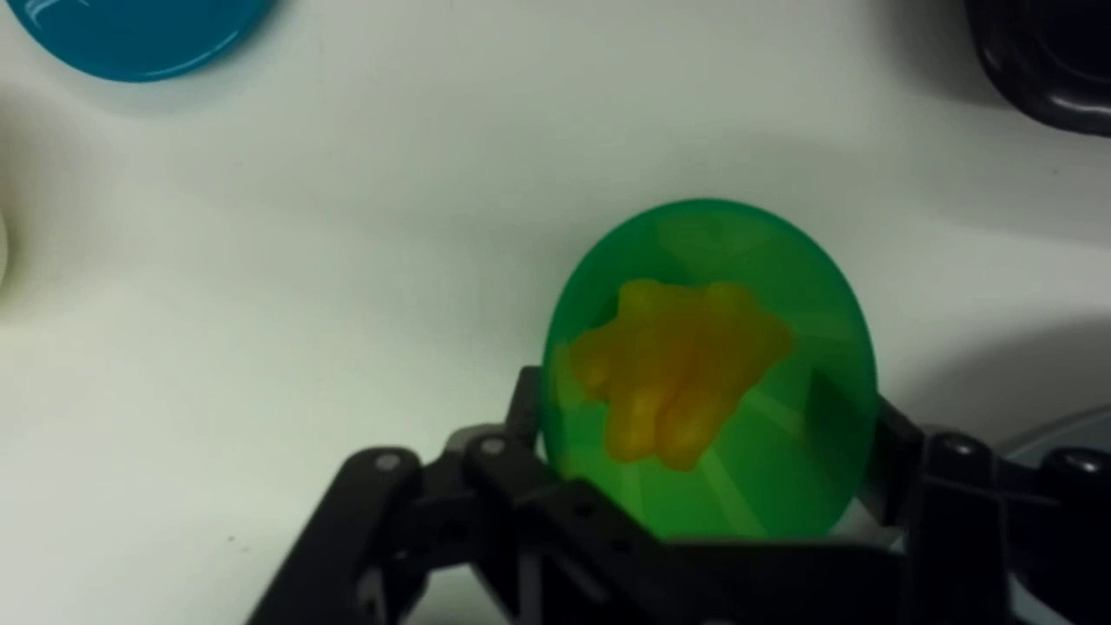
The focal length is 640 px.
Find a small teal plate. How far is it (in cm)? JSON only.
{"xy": [128, 40], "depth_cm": 20.2}
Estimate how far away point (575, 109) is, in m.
0.206
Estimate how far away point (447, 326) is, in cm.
21.2
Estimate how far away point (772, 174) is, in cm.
20.5
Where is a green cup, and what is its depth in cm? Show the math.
Position in the image: (769, 487)
Endpoints: (543, 369), (875, 369)
Apparent size = 875 - 543 = 332 px
Real size ~ 7.7 cm
Depth = focal length * real size / apparent size = 640 * 7.7 / 332 = 14.8 cm
